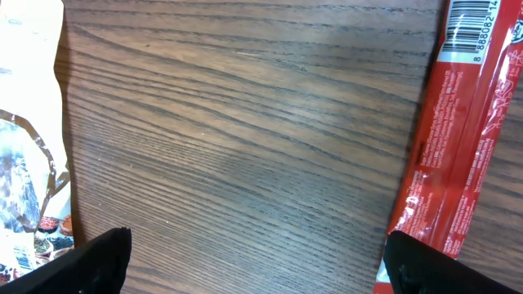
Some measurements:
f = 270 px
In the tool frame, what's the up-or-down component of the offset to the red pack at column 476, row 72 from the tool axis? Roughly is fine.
up 5 centimetres
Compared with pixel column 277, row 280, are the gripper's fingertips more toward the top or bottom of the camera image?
top
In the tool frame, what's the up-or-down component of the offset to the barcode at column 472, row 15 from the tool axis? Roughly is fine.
up 7 centimetres
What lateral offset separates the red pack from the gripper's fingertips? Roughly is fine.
right 8 centimetres
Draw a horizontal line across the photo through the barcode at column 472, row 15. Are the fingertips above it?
no
